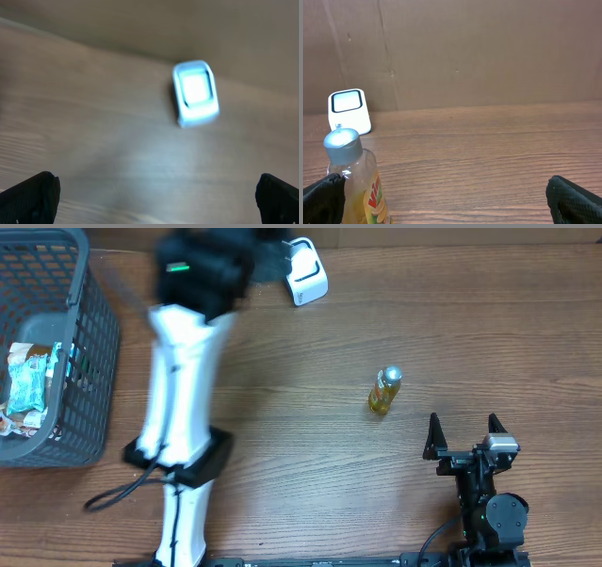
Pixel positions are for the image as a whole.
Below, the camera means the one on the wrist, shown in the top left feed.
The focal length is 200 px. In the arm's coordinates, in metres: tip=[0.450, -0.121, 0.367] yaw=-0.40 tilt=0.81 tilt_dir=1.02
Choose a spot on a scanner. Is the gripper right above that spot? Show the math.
Scanner: at (195, 93)
Where the gripper would land: (125, 184)
Error right in the picture ≈ 0.141 m
Error up in the picture ≈ 0.192 m
Picture right, in the arm's axes = (cos(yaw), sin(yaw)) = (cos(-0.40), sin(-0.40)) = (0.921, -0.389)
Picture up, in the arm's axes = (-sin(yaw), cos(yaw)) = (0.389, 0.921)
Move = error right * picture right + error up * picture up = 0.141 * (0.921, -0.389) + 0.192 * (0.389, 0.921) = (0.205, 0.122) m
Target = tip + move = (0.450, -0.121) + (0.205, 0.122) = (0.655, 0.001) m
Length of the move = sqrt(0.205^2 + 0.122^2) = 0.239 m
Lined up (within 0.02 m)? 0.239 >= 0.02, so no
